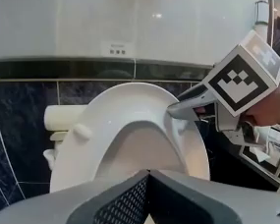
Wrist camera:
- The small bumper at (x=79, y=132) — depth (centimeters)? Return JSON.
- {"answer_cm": 25.6}
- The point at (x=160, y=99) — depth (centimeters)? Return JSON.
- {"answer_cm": 29.9}
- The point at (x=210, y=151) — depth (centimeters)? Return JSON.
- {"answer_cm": 69.4}
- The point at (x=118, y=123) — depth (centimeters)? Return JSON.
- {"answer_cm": 26.5}
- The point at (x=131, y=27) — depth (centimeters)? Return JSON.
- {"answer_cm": 41.1}
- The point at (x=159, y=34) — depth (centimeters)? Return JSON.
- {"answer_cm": 44.2}
